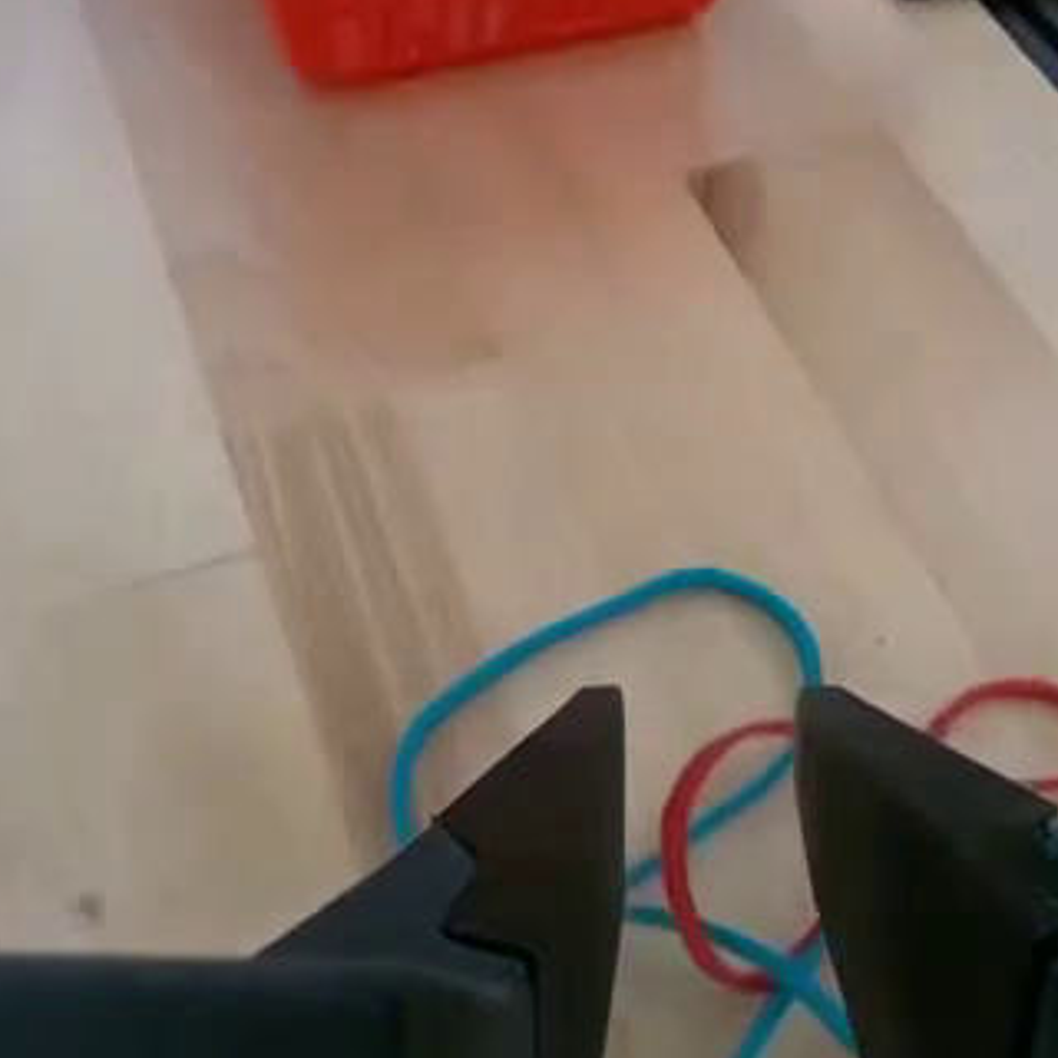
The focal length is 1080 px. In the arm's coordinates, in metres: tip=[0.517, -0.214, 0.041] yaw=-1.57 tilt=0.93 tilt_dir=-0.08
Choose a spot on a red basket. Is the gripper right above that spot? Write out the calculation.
Red basket: pixel (378, 14)
Where the gripper would land: (667, 862)
Gap right in the picture ≈ -0.051 m
Gap up in the picture ≈ 0.138 m
Picture right, in the arm's axes = (cos(yaw), sin(yaw)) = (cos(-1.57), sin(-1.57)) = (0.001, -1.000)
Picture up, in the arm's axes = (-sin(yaw), cos(yaw)) = (1.000, 0.001)
Move = gap right · picture right + gap up · picture up = -0.051 · (0.001, -1.000) + 0.138 · (1.000, 0.001) = (0.138, 0.051) m
Target = tip + move = (0.517, -0.214) + (0.138, 0.051) = (0.655, -0.163) m
Distance to move = √(0.138² + 0.051²) = 0.147 m
Lined up (within 0.02 m)? 0.147 ≥ 0.02, so no
